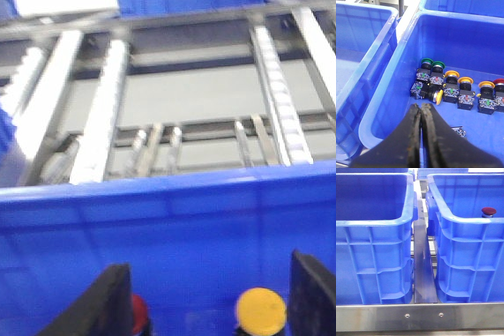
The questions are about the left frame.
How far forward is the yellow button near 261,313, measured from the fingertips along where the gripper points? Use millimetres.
Around 177 millimetres forward.
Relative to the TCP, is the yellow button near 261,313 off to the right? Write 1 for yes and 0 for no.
1
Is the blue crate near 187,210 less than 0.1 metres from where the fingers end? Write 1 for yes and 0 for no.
0
